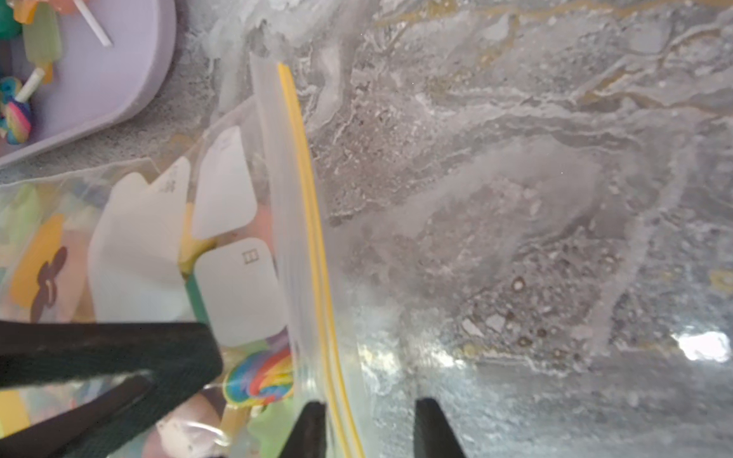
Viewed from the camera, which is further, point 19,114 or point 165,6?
point 19,114

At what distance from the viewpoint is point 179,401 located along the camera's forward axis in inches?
4.13

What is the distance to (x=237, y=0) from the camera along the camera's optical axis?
13.6 cm

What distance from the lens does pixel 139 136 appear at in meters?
0.162

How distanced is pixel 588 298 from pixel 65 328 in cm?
12.1

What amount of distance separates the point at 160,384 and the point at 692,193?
129mm

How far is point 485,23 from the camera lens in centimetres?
10.9

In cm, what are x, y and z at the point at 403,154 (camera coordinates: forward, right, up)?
(12.5, 1.1, 2.1)

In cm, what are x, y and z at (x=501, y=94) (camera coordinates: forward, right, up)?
(11.1, 3.6, 3.4)

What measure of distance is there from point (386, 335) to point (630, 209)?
7.6cm

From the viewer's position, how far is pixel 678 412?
11.1 cm

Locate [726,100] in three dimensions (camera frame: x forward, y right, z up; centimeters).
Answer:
(9.4, 8.1, 2.7)

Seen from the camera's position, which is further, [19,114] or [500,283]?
[19,114]

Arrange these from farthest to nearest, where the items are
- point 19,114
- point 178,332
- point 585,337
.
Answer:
point 19,114
point 585,337
point 178,332

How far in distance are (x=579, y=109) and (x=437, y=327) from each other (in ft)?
0.226

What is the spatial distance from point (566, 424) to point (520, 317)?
2.9 cm

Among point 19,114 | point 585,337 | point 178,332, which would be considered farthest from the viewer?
point 19,114

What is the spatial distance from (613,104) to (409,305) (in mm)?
75

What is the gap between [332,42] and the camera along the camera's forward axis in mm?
126

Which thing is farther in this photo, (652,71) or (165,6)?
(165,6)

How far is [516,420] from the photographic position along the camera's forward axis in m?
0.128

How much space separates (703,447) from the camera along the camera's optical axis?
111 mm

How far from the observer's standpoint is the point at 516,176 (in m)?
0.114
